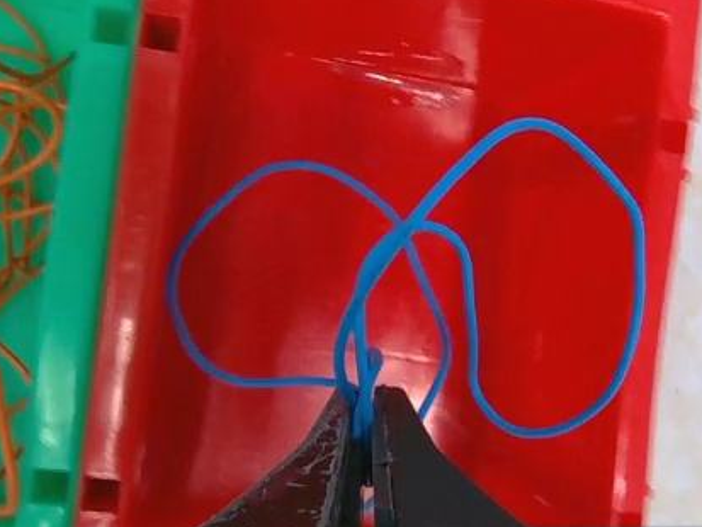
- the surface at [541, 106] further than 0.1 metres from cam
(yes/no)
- yes
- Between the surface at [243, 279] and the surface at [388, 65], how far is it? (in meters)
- about 0.076 metres
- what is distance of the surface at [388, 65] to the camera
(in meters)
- about 0.220 metres
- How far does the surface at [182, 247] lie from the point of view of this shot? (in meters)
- about 0.214 metres
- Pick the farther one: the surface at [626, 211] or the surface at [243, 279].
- the surface at [243, 279]
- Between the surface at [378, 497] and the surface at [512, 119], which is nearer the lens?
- the surface at [378, 497]
